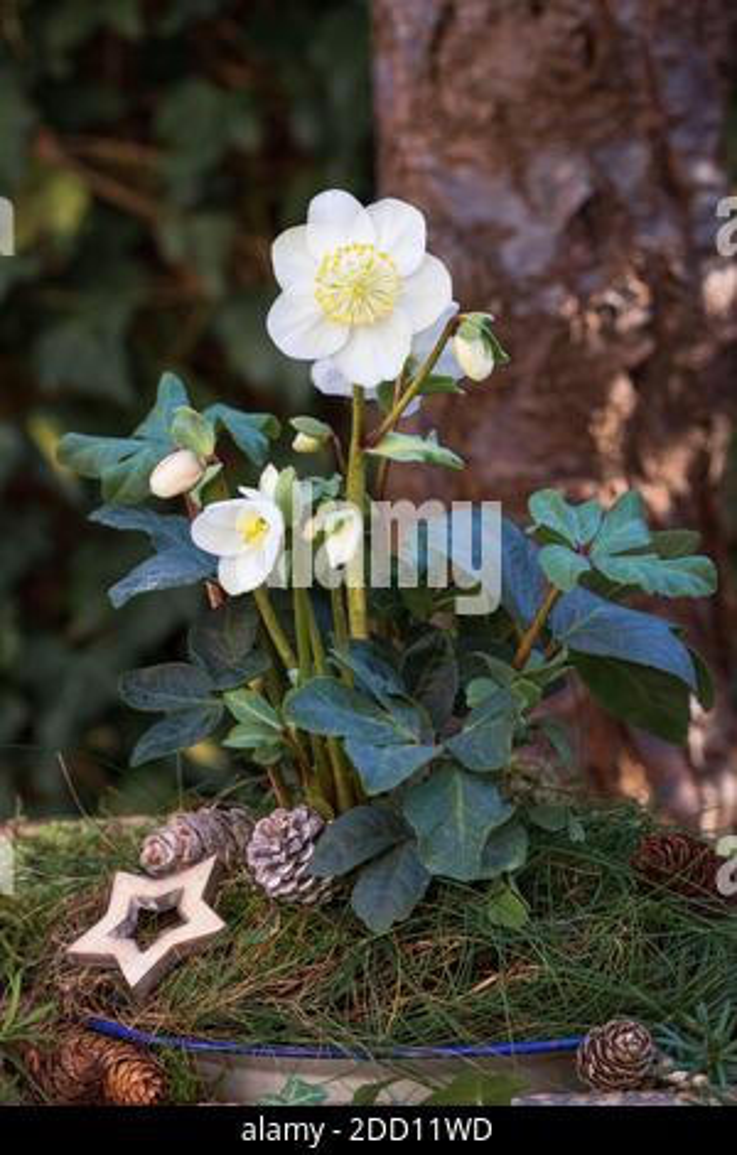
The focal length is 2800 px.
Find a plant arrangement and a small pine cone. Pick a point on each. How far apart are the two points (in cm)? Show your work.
Plant arrangement: pixel (399, 647), depth ≈ 106.5 cm
Small pine cone: pixel (197, 839), depth ≈ 104.2 cm
Gap across the image ≈ 10.3 cm
Depth gap = 106.5 - 104.2 = 2.3 cm
Straight-line distance = sqrt(gap across the image^2 + depth gap^2) = sqrt(10.3^2 + 2.3^2) = 10.6 cm
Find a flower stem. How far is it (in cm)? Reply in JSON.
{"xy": [359, 505], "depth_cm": 100.5}
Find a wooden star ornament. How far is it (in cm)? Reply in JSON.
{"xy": [160, 903], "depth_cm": 101.6}
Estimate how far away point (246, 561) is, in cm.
98.8
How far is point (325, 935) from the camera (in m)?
1.003
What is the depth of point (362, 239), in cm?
99.5
